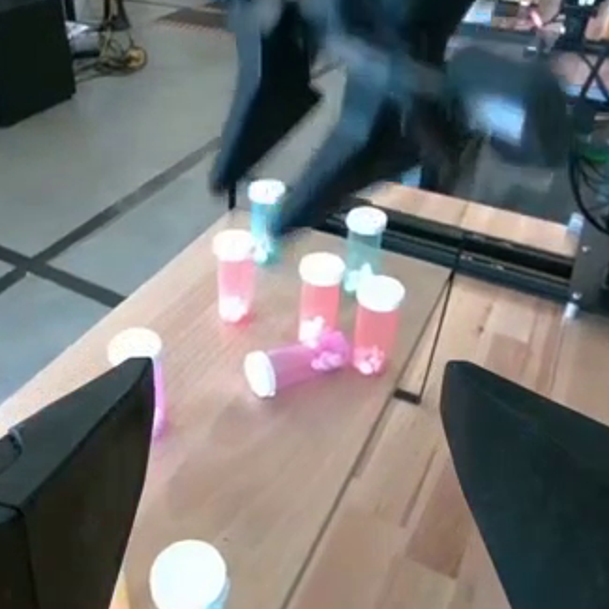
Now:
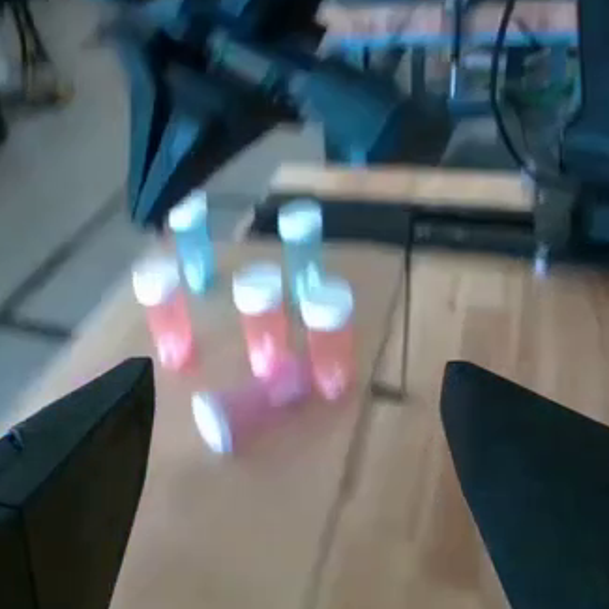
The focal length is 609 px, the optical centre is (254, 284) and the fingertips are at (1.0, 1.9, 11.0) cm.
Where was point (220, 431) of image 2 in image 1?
[266, 382]
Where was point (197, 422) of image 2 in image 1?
[246, 372]
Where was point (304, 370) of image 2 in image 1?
[347, 347]
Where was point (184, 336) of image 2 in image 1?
[245, 297]
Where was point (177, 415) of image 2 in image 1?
[229, 364]
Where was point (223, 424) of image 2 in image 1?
[270, 376]
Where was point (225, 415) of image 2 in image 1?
[272, 369]
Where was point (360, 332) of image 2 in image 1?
[400, 329]
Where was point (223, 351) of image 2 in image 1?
[272, 321]
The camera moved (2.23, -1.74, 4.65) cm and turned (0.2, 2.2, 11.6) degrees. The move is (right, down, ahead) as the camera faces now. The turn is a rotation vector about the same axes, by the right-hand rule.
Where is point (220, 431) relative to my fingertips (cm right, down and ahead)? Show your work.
Same point in image 1: (266, 382)
Lens distortion: small
Corrected for the turn = (266, 382) rotated by (-0.2, -2.2, -11.6) degrees = (262, 382)
Parallax in y = 382 - 431 = -49 px
Pixels from centre = 382 - 284 = 98 px
Depth = (focal length · move down - pixels from centre · move ahead) / parallax = (609 · (-1.74) - 98 · 4.65) / (-49) = (-1059.66 - 455.7) / (-49) = -1515.36 / (-49) = 30.9 cm
Right of the camera = (x - centre x) · depth / focal length = (220 - 254) · 30.9 / 609 = -1.7 cm
Down from the camera = (y - centre y) · depth / focal length = (431 - 284) · 30.9 / 609 = 7.5 cm
Offset = (right, down, depth) - fingertips = (-1.7, 7.5, 30.9) - (1.0, 1.9, 11.0) = (-2.7, 5.6, 19.9) cm
Between the fingers? no
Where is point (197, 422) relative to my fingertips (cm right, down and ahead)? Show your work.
Same point in image 1: (246, 372)
Lens distortion: small
Corrected for the turn = (246, 372) rotated by (-0.2, -2.2, -11.6) degrees = (241, 376)
Parallax in y = 376 - 422 = -46 px
Pixels from centre = 376 - 284 = 92 px
Depth = (focal length · move down - pixels from centre · move ahead) / parallax = (609 · (-1.74) - 92 · 4.65) / (-46) = (-1059.66 - 427.8) / (-46) = -1487.46 / (-46) = 32.3 cm
Right of the camera = (x - centre x) · depth / focal length = (197 - 254) · 32.3 / 609 = -3.0 cm
Down from the camera = (y - centre y) · depth / focal length = (422 - 284) · 32.3 / 609 = 7.3 cm
Offset = (right, down, depth) - fingertips = (-3.0, 7.3, 32.3) - (1.0, 1.9, 11.0) = (-4.0, 5.4, 21.3) cm
Between the fingers? no
